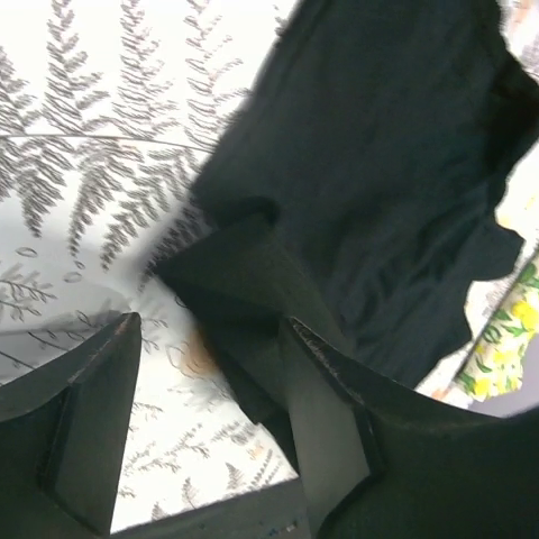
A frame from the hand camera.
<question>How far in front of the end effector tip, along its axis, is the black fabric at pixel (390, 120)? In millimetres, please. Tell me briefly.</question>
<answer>The axial distance from the jaws to the black fabric at pixel (390, 120) is 90mm.</answer>
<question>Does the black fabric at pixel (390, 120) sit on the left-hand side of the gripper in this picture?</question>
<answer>No</answer>
